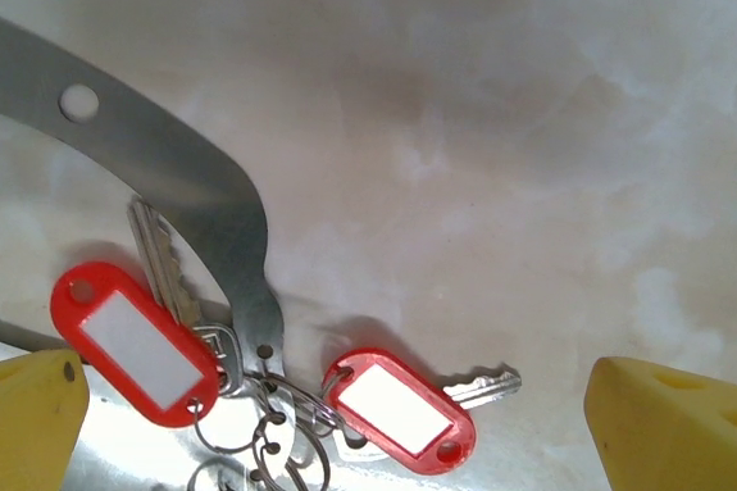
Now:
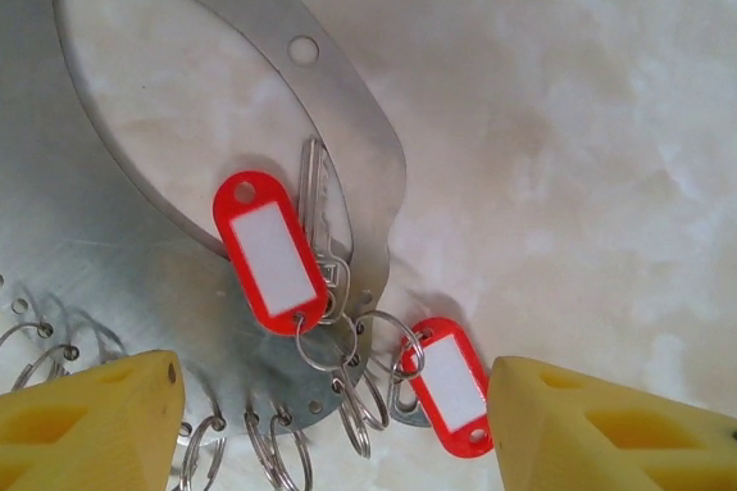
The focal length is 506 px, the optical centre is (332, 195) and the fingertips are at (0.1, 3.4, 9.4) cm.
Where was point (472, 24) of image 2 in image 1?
out of view
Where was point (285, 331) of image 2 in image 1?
[183, 423]
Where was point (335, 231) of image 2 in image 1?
[203, 292]
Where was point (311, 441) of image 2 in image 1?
out of view
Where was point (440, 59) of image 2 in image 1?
[252, 46]
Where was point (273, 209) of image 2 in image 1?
[119, 299]
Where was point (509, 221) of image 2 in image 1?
[409, 209]
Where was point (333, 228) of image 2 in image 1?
[200, 290]
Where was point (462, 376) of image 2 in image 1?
[405, 398]
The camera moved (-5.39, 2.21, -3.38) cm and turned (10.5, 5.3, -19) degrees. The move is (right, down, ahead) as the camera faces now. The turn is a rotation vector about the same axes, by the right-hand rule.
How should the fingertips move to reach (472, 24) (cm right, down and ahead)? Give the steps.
Same point in image 1: out of view, so can't triangulate
Depth by eye ≈ 15.5 cm
Right of the camera = (x − centre x) × depth ÷ focal length = (472 − 332) × 15.5 ÷ 506 = 4.3 cm
Down from the camera = (y − centre y) × depth ÷ focal length = (24 − 195) × 15.5 ÷ 506 = -5.2 cm
Offset = (right, down, depth) − fingertips = (4.3, -5.2, 15.5) − (0.1, 3.4, 9.4) = (4.2, -8.6, 6.1) cm
Would the fingertips close on that exact spot? no
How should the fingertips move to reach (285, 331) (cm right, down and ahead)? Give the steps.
Same point in image 1: (183, 423)
Lens distortion: small
Corrected for the turn = (183, 423) rotated by (-10.5, -5.3, 19) degrees = (20, 475)
Shift in x = 20 − 285 = -265 px
Pixels from centre = 20 − 332 = -312 px
Depth = (focal length × move right − pixels from centre × move ahead) ÷ shift = (506 × (-5.39) − (-312) × (-3.38)) ÷ (-265) = (-2727.34 − 1054.56) ÷ (-265) = -3781.9 ÷ (-265) = 14.3 cm
Right of the camera = (x − centre x) × depth ÷ focal length = (285 − 332) × 14.3 ÷ 506 = -1.3 cm
Down from the camera = (y − centre y) × depth ÷ focal length = (331 − 195) × 14.3 ÷ 506 = 3.8 cm
Offset = (right, down, depth) − fingertips = (-1.3, 3.8, 14.3) − (0.1, 3.4, 9.4) = (-1.4, 0.4, 4.9) cm
Would the fingertips close on that exact spot? no
